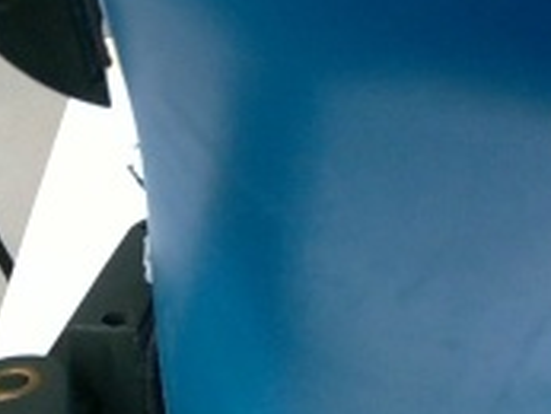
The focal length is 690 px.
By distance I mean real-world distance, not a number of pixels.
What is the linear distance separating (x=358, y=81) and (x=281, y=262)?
0.02m

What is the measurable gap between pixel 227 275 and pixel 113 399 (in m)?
0.03

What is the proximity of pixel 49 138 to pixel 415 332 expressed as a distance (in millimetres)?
787

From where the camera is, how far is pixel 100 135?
41.8 cm

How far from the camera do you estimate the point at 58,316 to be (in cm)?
33.6

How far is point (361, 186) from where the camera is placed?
0.04 m

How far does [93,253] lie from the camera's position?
365mm

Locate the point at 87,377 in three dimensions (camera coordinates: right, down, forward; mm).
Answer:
(-21, 19, 78)

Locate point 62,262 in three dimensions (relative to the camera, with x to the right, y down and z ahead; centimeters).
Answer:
(-10.9, 2.9, 35.9)

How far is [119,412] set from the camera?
0.259ft

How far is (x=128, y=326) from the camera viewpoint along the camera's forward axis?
3.11 inches

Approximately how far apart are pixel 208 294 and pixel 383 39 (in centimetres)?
2.8

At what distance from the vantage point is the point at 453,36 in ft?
0.12

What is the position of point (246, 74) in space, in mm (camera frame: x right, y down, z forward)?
(-2, -8, 42)

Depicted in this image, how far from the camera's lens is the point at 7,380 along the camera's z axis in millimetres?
71

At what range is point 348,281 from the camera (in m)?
0.05

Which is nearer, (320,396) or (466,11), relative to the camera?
(466,11)

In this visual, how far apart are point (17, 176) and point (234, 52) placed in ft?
2.46
